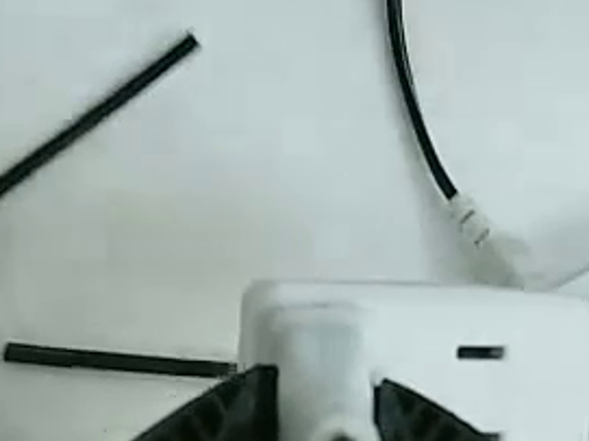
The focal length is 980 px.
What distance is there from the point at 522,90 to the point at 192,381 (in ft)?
0.442

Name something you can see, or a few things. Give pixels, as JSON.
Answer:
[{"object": "white multi-outlet block", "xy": [507, 368]}]

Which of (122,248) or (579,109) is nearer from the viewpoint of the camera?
(122,248)

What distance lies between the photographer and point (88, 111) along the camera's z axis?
0.268m

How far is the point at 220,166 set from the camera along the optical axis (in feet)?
0.874

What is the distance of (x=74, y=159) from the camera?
0.262 metres

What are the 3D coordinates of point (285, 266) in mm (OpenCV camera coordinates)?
(-2, 12, 254)

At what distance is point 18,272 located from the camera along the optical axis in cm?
24.7

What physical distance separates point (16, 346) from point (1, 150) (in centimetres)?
5.4

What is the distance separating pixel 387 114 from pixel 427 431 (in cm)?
17.4

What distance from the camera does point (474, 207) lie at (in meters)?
0.268

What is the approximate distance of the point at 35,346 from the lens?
0.239 m

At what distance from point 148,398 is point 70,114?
81 mm

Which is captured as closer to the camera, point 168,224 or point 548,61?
point 168,224

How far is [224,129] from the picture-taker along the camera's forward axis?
0.892 ft

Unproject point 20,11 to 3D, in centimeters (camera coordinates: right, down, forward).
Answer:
(-7.6, -5.8, 28.0)

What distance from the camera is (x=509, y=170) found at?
11.09 inches
